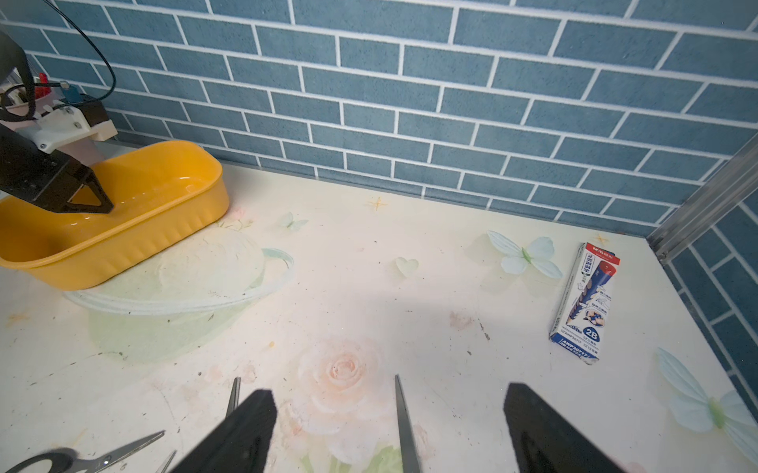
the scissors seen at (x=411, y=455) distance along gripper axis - 3.1 in.
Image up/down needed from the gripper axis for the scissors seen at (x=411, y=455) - Down.
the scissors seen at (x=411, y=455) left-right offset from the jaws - 1.0 in to the right.
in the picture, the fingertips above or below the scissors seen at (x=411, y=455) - Above.
